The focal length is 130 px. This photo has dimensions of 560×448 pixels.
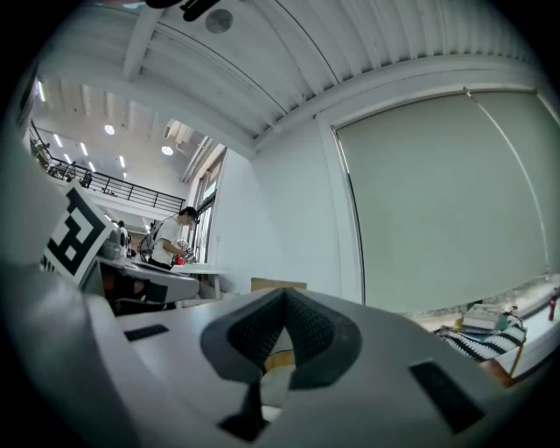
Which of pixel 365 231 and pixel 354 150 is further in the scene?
pixel 354 150

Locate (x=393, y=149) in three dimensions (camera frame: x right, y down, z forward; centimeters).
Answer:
(94.4, -64.4, 85.2)

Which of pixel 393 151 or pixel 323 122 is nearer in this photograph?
pixel 393 151

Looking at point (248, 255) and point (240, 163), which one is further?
point (240, 163)

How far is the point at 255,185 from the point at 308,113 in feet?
3.570

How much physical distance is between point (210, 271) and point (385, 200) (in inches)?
67.32

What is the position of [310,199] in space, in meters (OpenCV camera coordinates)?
(0.222, -0.201, 1.092)

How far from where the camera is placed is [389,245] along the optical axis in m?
0.789

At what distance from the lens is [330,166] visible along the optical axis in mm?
1022

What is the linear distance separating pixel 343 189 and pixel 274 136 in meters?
1.267

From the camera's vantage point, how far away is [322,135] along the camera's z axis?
3.768 ft

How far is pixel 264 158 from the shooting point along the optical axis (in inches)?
66.23

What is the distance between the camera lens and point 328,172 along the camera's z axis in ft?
3.362

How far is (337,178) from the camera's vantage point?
0.961 meters

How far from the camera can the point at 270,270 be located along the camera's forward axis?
1.187 meters

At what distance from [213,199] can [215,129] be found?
2609mm

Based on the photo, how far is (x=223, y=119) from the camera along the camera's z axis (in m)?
1.410
